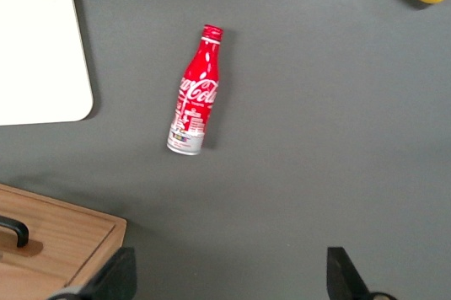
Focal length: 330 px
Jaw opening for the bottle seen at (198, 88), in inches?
2.0 inches
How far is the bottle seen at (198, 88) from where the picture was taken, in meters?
0.449 meters
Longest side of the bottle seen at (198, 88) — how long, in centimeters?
18.5 centimeters
